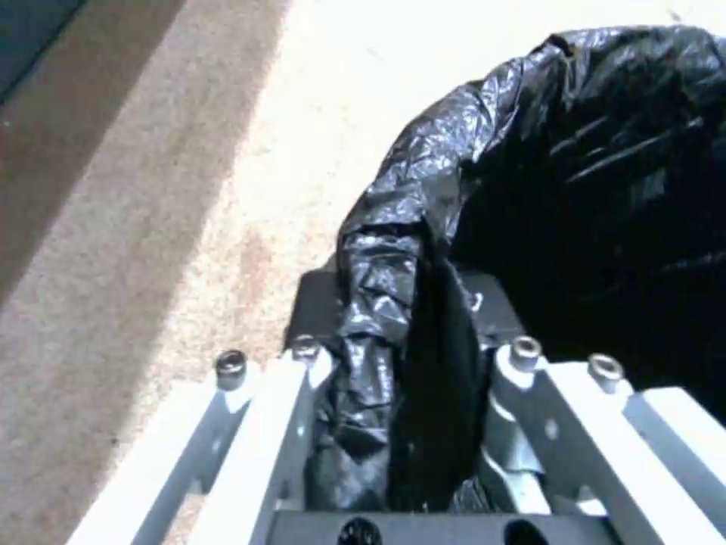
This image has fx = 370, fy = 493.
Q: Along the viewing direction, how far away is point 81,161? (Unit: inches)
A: The range from the camera to point 81,161 is 15.1 in.
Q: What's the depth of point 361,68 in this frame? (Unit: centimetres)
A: Along the camera's viewing axis, point 361,68 is 48.8 cm out.
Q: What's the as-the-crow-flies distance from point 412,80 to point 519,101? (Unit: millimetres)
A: The 3D distance between point 412,80 and point 519,101 comes to 362 mm.
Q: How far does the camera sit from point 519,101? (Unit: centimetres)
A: The distance between the lens and point 519,101 is 15.5 cm.
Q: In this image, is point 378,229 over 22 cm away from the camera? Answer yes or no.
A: no
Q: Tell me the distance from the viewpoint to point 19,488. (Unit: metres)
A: From where the picture was taken, point 19,488 is about 0.274 m away.
